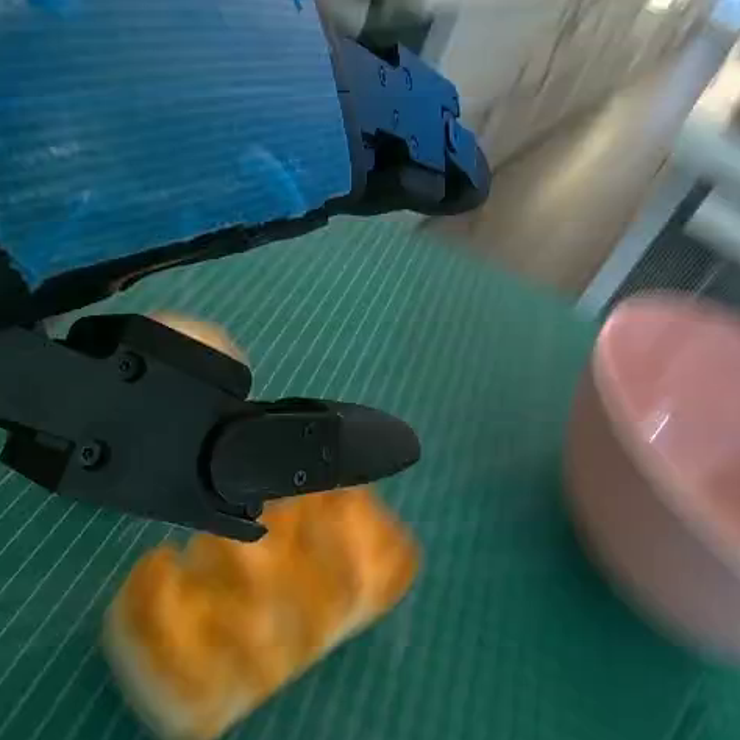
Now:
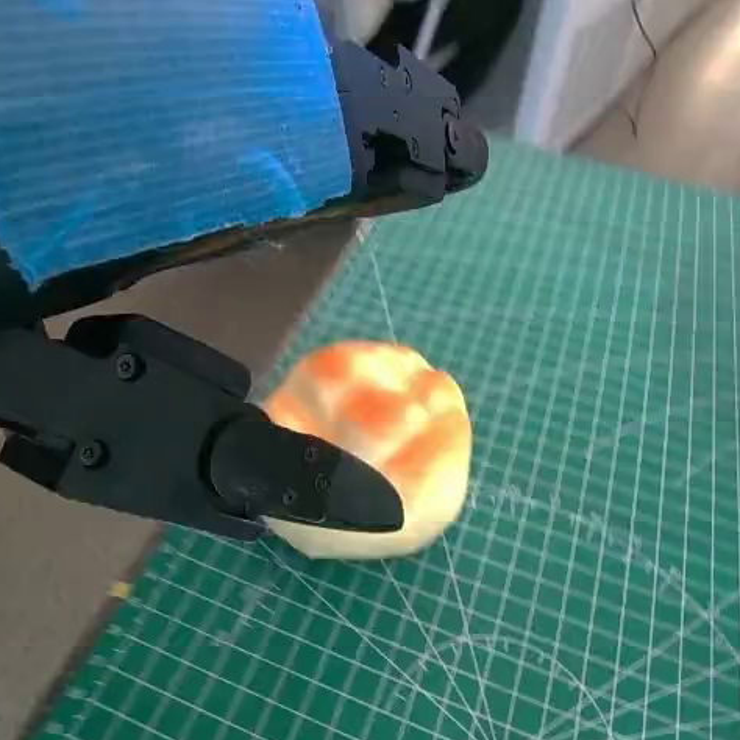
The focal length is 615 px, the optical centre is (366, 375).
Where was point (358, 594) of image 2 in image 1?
hidden
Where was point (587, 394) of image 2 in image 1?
[337, 366]
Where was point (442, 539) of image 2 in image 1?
hidden
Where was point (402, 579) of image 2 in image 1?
hidden
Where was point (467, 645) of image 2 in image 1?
hidden
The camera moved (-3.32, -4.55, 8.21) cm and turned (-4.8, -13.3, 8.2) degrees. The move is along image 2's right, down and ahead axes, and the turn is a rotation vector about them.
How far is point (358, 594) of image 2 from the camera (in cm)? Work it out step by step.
Match in image 1: hidden, so can't triangulate
Depth ≈ 20.0 cm
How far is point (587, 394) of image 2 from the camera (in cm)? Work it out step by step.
Match in image 1: (337, 366)
Lens distortion: small
With the camera's turn undone = (337, 366) rotated by (4.8, 13.3, -8.2) degrees = (476, 308)
Shift in x = 476 - 587 = -111 px
Pixels from centre = 476 - 366 = 110 px
Depth = (focal length × move right - pixels from centre × move ahead) / shift = (615 × (-3.32) - 110 × 8.21) / (-111) = (-2041.8 - 903.1) / (-111) = -2944.9 / (-111) = 26.5 cm
